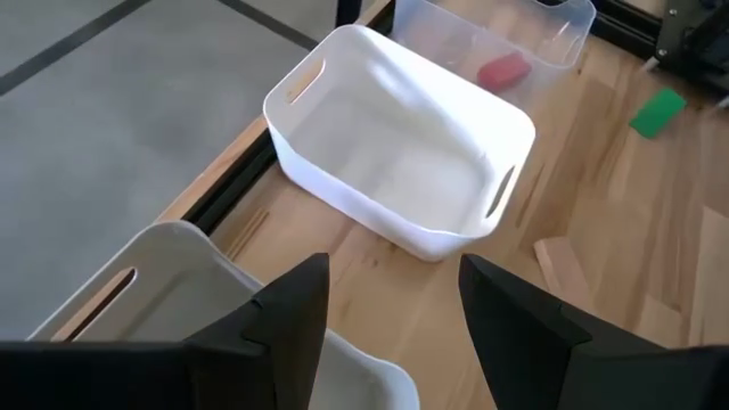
300 millimetres forward along the gripper axis — would that still leave it short of the grey bin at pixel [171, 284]? No
How far is it, along the gripper's heading, from the fingertips to the red block? 309 millimetres
Give the lateral move that would center the gripper on the grey bin. Left: 157 millimetres
If I wanted my jaws lined up with the red block, how far would I slide sideways? Right: 131 millimetres
